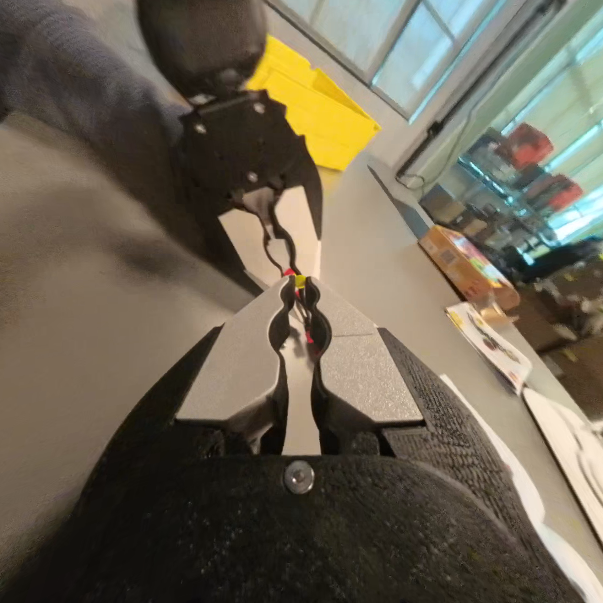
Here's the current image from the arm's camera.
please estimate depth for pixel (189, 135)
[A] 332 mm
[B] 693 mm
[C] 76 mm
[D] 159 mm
[D]
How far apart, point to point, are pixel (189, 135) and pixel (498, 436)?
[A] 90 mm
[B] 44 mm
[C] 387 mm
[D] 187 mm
[C]
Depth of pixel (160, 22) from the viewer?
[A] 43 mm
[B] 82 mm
[B]
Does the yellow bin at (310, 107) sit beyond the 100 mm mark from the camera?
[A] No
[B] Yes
[B]
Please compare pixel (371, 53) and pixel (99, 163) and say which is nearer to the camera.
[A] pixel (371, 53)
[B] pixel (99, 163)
[B]
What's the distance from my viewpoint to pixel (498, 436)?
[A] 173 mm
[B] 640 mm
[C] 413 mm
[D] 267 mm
[D]
